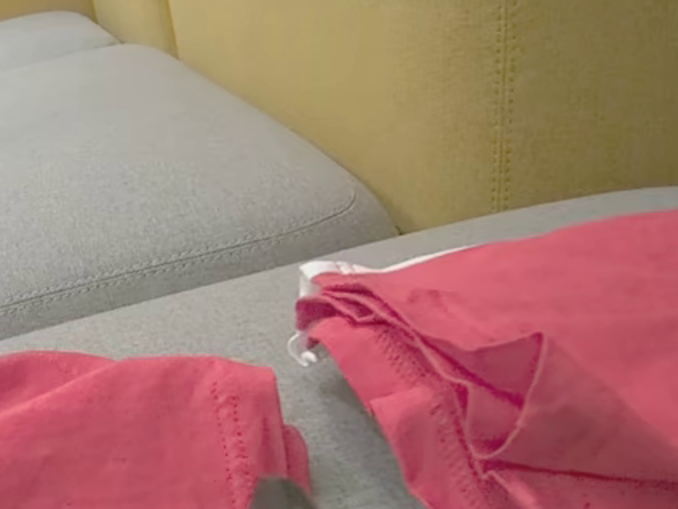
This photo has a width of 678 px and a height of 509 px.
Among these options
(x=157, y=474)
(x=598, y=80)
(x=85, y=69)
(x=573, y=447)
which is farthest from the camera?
(x=85, y=69)

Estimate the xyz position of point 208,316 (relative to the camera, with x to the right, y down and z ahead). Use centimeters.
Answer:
(-5.7, 2.6, 36.5)

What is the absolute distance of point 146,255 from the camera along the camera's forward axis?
55.0 centimetres

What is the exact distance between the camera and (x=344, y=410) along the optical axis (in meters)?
0.27

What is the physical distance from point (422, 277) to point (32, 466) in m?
0.14

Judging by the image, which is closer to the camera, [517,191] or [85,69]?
[517,191]

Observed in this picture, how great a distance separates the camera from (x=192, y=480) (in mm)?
212

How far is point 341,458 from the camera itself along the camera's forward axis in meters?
0.24

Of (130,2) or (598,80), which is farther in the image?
(130,2)

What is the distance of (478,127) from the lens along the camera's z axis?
23.13 inches

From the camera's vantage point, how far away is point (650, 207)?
1.572ft

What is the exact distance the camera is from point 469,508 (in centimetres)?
19.8

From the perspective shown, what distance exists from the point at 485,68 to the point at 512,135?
0.147 feet

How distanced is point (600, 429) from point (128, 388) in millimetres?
118

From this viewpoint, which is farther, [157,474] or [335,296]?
[335,296]

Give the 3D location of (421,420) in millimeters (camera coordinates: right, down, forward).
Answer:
(20, 41, 206)

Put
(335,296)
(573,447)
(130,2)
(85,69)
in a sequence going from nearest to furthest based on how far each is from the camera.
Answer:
(573,447), (335,296), (85,69), (130,2)

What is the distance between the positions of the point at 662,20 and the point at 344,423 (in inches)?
15.35

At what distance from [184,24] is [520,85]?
0.94 m

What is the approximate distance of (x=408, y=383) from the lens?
21.8 cm

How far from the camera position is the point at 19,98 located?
1.04 metres

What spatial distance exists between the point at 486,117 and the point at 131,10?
1.35m

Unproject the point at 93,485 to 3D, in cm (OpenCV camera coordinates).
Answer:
(-6.4, 6.1, 20.3)
